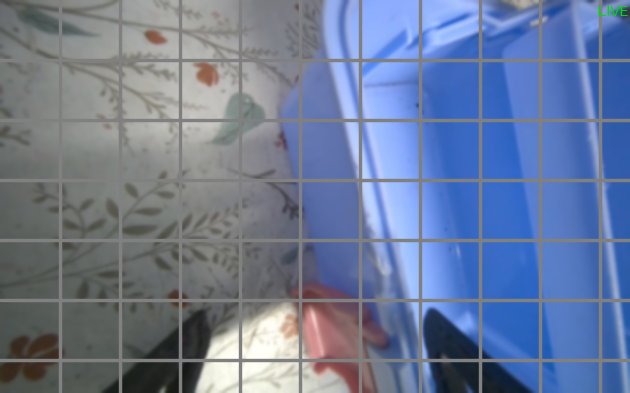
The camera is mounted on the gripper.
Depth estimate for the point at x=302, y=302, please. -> It's 12.2 centimeters away.
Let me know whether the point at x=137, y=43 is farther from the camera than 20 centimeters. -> No.
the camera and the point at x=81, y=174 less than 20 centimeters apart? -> Yes.
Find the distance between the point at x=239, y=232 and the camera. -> The point at x=239, y=232 sits about 11.9 centimeters away.
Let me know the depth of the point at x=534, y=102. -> Somewhere near 10.0 centimeters.
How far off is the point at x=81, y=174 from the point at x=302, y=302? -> Best guess: 11.3 centimeters.
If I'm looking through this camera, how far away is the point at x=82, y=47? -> Approximately 9.2 centimeters.
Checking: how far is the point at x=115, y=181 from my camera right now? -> Close to 9.5 centimeters.
